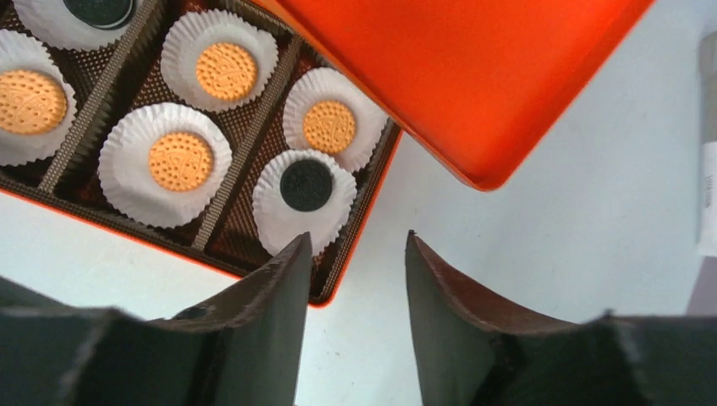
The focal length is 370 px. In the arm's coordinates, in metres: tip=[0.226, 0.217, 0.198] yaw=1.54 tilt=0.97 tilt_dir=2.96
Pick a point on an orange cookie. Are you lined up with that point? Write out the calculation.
Orange cookie: pixel (33, 99)
Spot straight below the gripper: (313, 234)
Gap right in the image ≈ -0.208 m
Gap up in the image ≈ 0.100 m
Image right, in the arm's axes = (cos(yaw), sin(yaw)) = (cos(1.54), sin(1.54)) = (0.031, 1.000)
Image up, in the arm's axes = (-sin(yaw), cos(yaw)) = (-1.000, 0.031)
Move = gap right · image right + gap up · image up = -0.208 · (0.031, 1.000) + 0.100 · (-1.000, 0.031) = (-0.106, -0.205) m
New position = tip + move = (0.226, 0.217) + (-0.106, -0.205) = (0.120, 0.012) m
Distance to move = √((-0.106)² + (-0.205)²) = 0.231 m
Lined up (within 0.02 m)? 0.231 ≥ 0.02, so no
